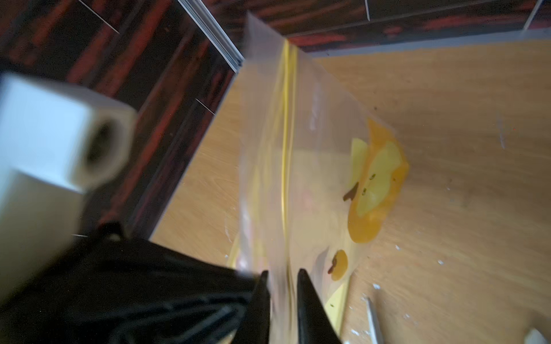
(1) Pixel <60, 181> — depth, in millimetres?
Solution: around 63 millimetres
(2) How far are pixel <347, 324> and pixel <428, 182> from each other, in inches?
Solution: around 8.3 inches
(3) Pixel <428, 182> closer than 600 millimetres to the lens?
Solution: yes
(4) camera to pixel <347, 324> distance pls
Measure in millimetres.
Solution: around 256 millimetres
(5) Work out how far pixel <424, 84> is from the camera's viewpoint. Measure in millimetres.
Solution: around 320 millimetres
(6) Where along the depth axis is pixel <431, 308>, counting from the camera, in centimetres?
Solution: around 22.4 centimetres
